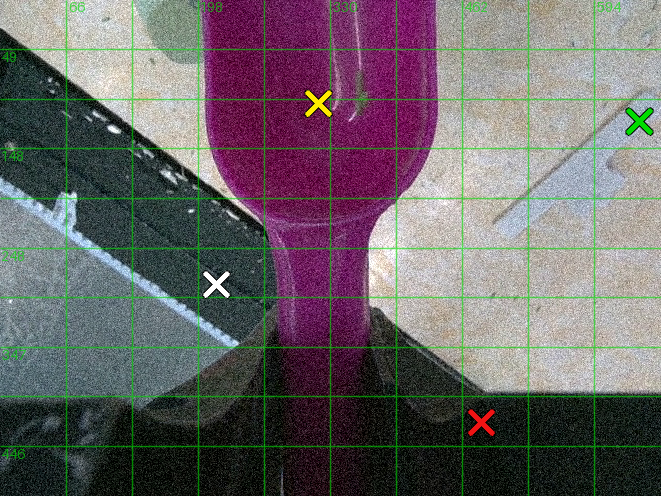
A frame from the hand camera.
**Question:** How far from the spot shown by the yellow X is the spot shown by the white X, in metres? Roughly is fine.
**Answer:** Approximately 0.36 meters.

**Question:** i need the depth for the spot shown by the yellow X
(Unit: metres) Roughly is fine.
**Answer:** Roughly 0.11 meters from the viewpoint.

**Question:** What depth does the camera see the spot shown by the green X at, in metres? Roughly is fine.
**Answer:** It's 0.33 meters away.

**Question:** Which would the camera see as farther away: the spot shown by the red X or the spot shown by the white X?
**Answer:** It's the spot shown by the white X.

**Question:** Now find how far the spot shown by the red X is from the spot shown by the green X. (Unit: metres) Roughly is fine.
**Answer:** The distance is about 0.38 meters.

